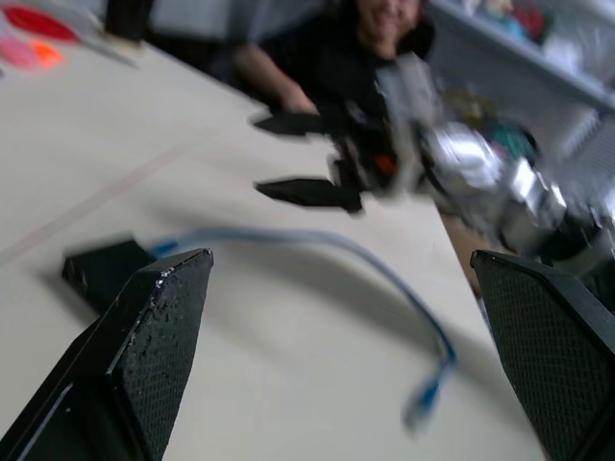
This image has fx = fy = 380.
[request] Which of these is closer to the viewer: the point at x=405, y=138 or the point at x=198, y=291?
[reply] The point at x=198, y=291
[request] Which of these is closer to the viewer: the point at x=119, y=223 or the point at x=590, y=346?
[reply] The point at x=590, y=346
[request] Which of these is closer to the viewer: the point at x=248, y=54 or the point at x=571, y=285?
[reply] The point at x=571, y=285
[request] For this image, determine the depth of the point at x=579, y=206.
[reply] 28.6cm
